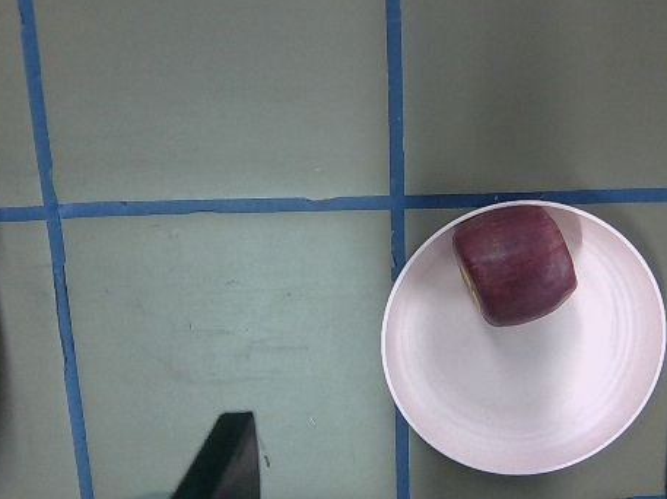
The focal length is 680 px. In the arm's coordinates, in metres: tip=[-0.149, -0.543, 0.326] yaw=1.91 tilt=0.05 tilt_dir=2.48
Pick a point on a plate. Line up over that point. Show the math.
Plate: pixel (531, 397)
Where the gripper would land: (419, 235)
Gap right in the image: about 0.082 m
Gap up in the image: about -0.123 m
Image right, in the arm's axes = (cos(yaw), sin(yaw)) = (cos(1.91), sin(1.91)) = (-0.333, 0.943)
Image up, in the arm's axes = (-sin(yaw), cos(yaw)) = (-0.943, -0.333)
Move = gap right * image right + gap up * image up = 0.082 * (-0.333, 0.943) + (-0.123) * (-0.943, -0.333) = (0.089, 0.118) m
New position = tip + move = (-0.149, -0.543) + (0.089, 0.118) = (-0.060, -0.425) m
Length of the move = sqrt(0.089^2 + 0.118^2) = 0.148 m
Lined up to begin with (within 0.02 m)? 0.148 >= 0.02, so no
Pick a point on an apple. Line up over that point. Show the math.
Apple: pixel (511, 251)
Where the gripper would land: (419, 235)
Gap right in the image: about 0.053 m
Gap up in the image: about -0.001 m
Image right, in the arm's axes = (cos(yaw), sin(yaw)) = (cos(1.91), sin(1.91)) = (-0.333, 0.943)
Image up, in the arm's axes = (-sin(yaw), cos(yaw)) = (-0.943, -0.333)
Move = gap right * image right + gap up * image up = 0.053 * (-0.333, 0.943) + (-0.001) * (-0.943, -0.333) = (-0.017, 0.050) m
New position = tip + move = (-0.149, -0.543) + (-0.017, 0.050) = (-0.166, -0.493) m
Length of the move = sqrt((-0.017)^2 + 0.050^2) = 0.053 m
Lined up to begin with (within 0.02 m)? 0.053 >= 0.02, so no
